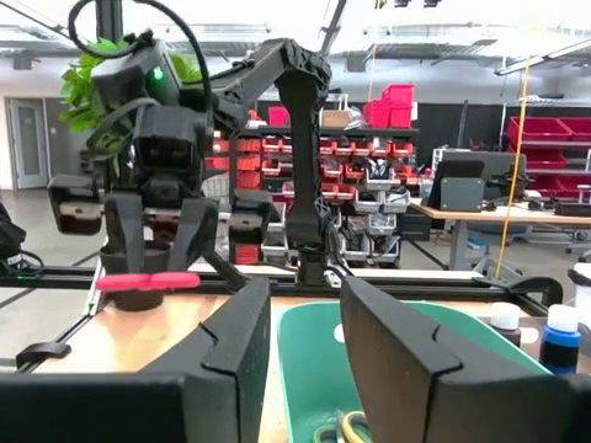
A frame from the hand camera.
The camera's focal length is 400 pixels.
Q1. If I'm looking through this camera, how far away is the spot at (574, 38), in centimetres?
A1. ~482.2 cm

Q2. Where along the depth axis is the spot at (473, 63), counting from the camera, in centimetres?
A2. ~507.0 cm

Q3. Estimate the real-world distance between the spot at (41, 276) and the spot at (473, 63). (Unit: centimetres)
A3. ~549.5 cm

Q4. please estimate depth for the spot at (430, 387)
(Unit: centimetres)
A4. ~6.1 cm

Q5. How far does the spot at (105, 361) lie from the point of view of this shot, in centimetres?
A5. ~49.2 cm

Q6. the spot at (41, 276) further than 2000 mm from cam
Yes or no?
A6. no

